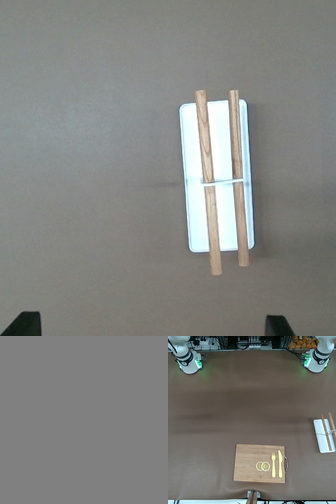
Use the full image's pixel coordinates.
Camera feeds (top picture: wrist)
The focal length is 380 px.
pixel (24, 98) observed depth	64.3 centimetres
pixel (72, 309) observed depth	64.8 centimetres
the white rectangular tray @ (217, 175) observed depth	53.7 centimetres
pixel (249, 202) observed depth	60.4 centimetres
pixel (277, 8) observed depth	60.2 centimetres
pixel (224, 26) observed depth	61.0 centimetres
